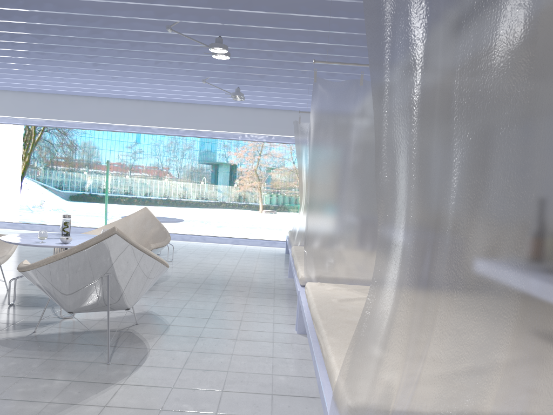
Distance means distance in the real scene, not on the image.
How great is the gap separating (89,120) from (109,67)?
243cm

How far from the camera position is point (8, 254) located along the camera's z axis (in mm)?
4023

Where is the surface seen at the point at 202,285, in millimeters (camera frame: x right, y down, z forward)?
(-756, 800, 4909)

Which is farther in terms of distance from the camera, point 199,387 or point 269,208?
point 269,208

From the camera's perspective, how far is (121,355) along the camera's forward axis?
2.79m

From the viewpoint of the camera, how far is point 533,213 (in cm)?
126

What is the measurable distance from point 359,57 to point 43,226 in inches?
254

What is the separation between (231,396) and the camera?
7.70 feet

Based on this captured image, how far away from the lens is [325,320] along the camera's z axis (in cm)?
237

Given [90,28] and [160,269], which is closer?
[160,269]

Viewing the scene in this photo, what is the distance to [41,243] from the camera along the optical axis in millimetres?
3360

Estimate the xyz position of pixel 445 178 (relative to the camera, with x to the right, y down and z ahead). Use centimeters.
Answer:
(46, -8, 130)

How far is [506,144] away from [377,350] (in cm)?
65

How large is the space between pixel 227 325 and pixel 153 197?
7183 mm

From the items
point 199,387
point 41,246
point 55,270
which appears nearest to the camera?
point 199,387

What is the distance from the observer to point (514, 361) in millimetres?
1276

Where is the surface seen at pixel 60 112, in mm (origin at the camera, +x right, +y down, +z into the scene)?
(-3813, -1671, 8443)

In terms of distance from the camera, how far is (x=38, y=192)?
1027cm

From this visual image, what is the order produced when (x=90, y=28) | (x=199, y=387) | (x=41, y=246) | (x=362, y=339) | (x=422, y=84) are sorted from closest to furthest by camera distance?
(x=422, y=84)
(x=362, y=339)
(x=199, y=387)
(x=41, y=246)
(x=90, y=28)

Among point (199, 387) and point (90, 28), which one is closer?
point (199, 387)

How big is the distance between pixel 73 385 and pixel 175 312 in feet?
4.83

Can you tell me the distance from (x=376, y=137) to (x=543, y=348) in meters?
0.74

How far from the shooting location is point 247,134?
860cm
